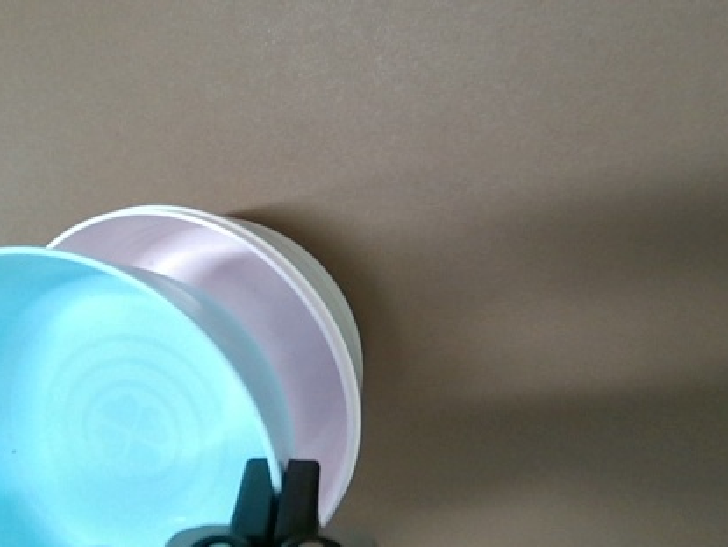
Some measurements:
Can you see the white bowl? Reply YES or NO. YES.
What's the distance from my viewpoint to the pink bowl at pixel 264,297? Around 0.24 meters.
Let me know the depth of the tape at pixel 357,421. No tape in view, so I can't say.
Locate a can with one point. No can in view, so I can't say.
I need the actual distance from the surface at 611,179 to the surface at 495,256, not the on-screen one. Around 0.04 meters.
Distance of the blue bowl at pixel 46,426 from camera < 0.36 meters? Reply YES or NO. YES.
